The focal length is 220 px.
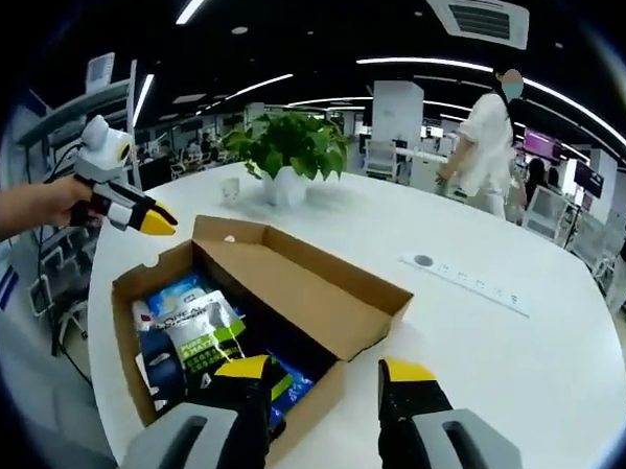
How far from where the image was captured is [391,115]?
4587 millimetres

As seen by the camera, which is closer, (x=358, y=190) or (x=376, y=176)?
(x=358, y=190)

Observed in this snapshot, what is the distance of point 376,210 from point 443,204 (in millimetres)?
335

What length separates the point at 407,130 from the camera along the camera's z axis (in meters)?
4.563

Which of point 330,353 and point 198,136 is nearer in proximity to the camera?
point 330,353

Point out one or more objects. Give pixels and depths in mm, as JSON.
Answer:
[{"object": "shoe box", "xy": [292, 301], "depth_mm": 217}]

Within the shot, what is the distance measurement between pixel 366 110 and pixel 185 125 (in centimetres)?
498.6

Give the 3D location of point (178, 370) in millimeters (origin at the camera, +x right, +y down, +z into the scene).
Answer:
(-121, 114, 139)

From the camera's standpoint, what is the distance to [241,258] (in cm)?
30.0

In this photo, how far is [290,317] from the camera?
0.179m

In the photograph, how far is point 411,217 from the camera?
61.1 centimetres

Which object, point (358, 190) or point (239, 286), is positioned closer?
point (239, 286)

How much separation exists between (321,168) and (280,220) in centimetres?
20.3

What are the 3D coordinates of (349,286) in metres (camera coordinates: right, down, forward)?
(0.052, 0.074, 0.305)

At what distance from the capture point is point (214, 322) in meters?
0.199

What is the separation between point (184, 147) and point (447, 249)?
253.98 inches

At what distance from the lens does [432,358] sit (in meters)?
0.212

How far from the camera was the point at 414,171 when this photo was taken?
2.699m
